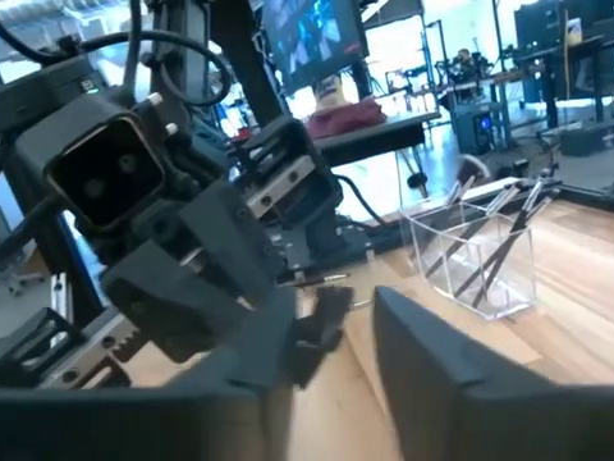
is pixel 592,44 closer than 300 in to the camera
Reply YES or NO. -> YES.
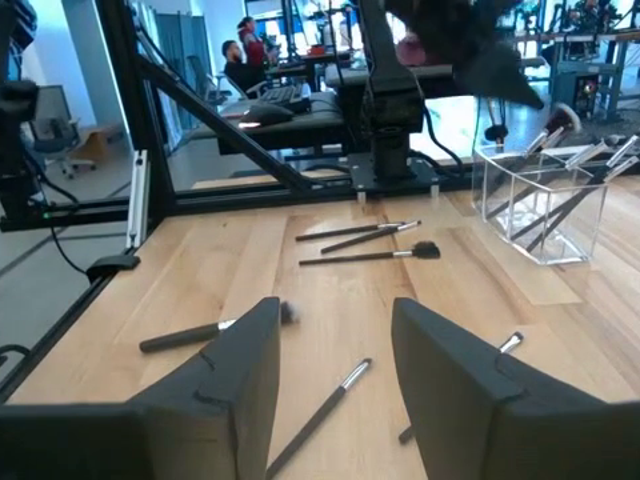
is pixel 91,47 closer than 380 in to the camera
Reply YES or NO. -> YES.
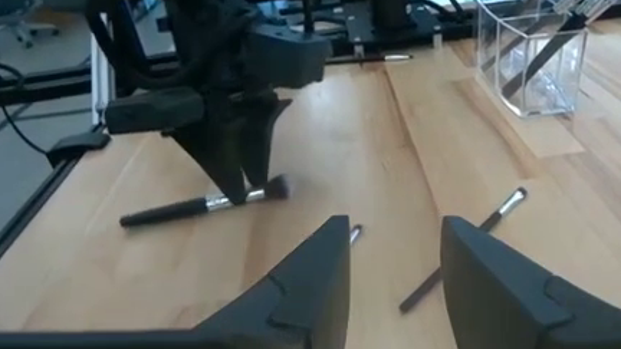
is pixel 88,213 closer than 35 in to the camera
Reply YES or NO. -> YES.
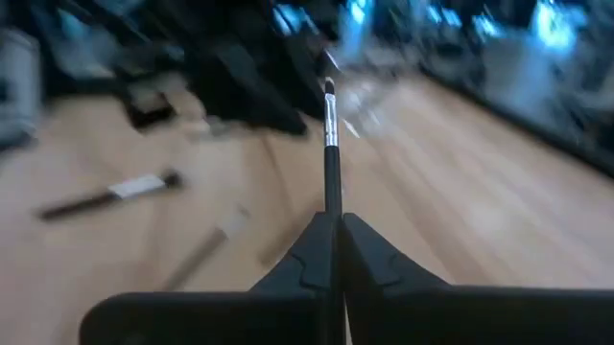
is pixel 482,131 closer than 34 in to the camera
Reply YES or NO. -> YES.
